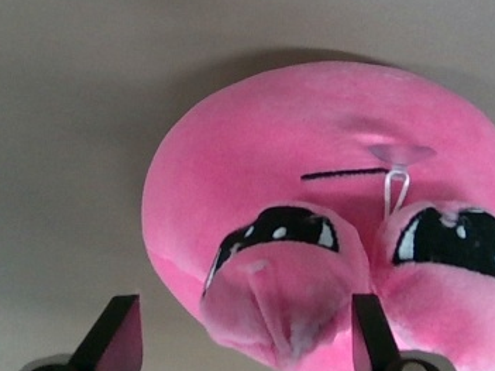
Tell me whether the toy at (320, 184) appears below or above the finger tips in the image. above
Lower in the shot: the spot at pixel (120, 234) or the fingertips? the fingertips
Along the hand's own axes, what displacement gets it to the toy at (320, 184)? right: 27 mm, up: 29 mm, forward: 52 mm
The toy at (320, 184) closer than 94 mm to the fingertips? yes
